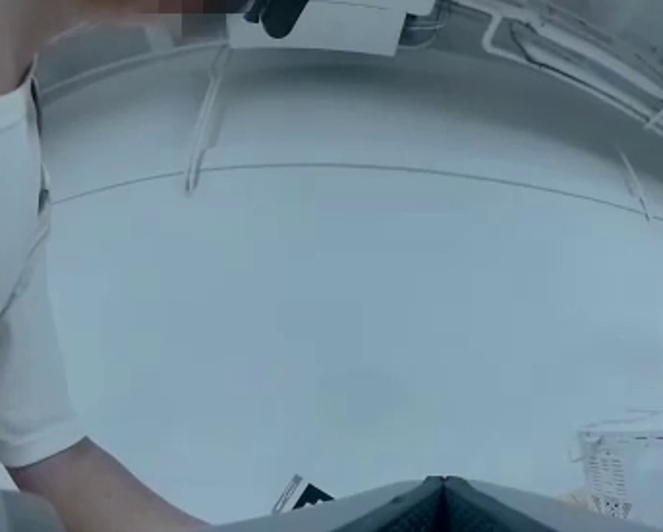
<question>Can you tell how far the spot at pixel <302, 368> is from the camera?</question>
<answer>0.91 m</answer>
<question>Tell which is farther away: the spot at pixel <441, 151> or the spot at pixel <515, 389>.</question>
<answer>The spot at pixel <441, 151></answer>
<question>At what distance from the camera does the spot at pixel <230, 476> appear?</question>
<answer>0.77 m</answer>
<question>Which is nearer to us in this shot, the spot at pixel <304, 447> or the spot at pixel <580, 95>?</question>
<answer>The spot at pixel <304, 447></answer>
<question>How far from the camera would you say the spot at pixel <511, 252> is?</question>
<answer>1.09 m</answer>
